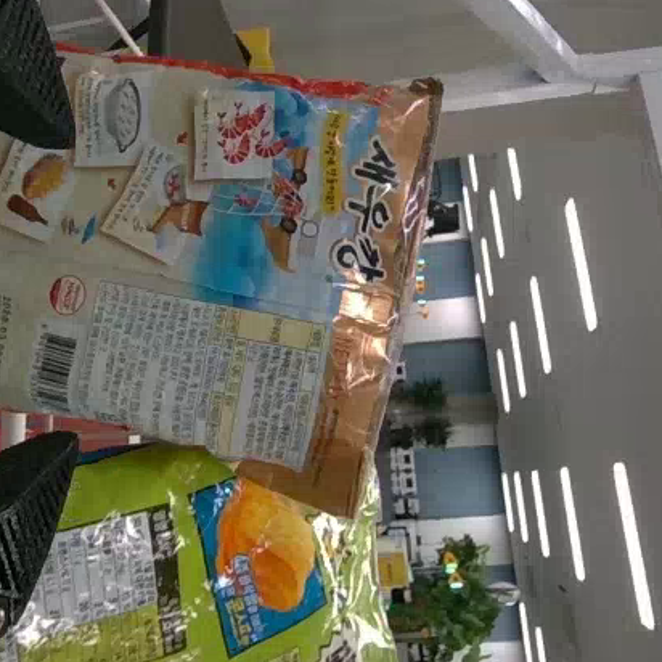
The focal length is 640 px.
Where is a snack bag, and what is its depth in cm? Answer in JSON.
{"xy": [172, 299], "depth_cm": 23.4}
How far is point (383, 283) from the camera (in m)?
0.231
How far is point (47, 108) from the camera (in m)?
0.138
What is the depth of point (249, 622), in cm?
24.3
